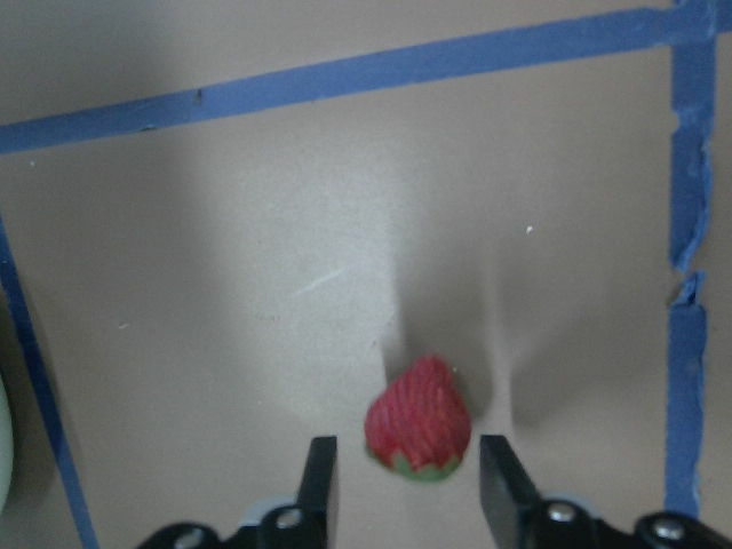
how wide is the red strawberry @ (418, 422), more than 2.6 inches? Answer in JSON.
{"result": false}
